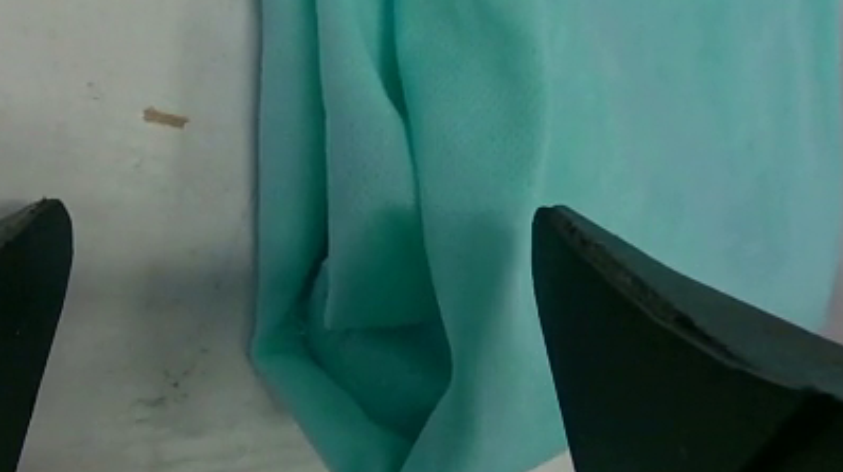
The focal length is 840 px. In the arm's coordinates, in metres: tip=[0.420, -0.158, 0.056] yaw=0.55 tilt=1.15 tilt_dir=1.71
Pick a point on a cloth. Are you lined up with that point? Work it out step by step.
Cloth: at (526, 13)
Where the gripper would land if lowered vertically: (183, 216)
Error right in the picture ≈ 0.052 m
Error up in the picture ≈ 0.044 m
Picture right, in the arm's axes = (cos(yaw), sin(yaw)) = (cos(0.55), sin(0.55)) = (0.853, 0.523)
Picture up, in the arm's axes = (-sin(yaw), cos(yaw)) = (-0.523, 0.853)
Move = error right * picture right + error up * picture up = 0.052 * (0.853, 0.523) + 0.044 * (-0.523, 0.853) = (0.021, 0.065) m
New position = tip + move = (0.420, -0.158) + (0.021, 0.065) = (0.441, -0.093) m
Distance to move = sqrt(0.021^2 + 0.065^2) = 0.068 m
Lined up (within 0.02 m)? 0.068 >= 0.02, so no
